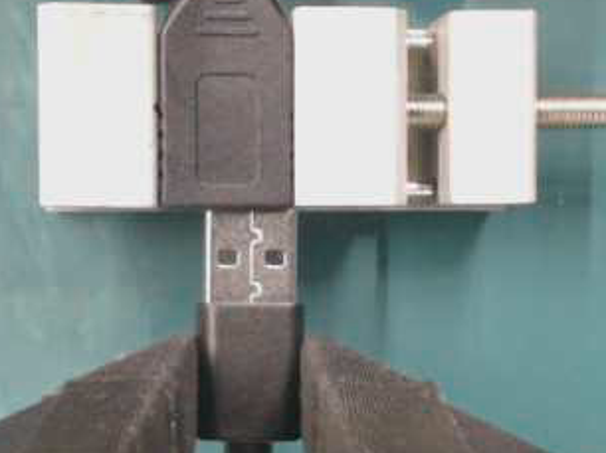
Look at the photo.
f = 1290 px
> So how long's the small white clamp block near (98, 48), in inches?
Approximately 1 inch.
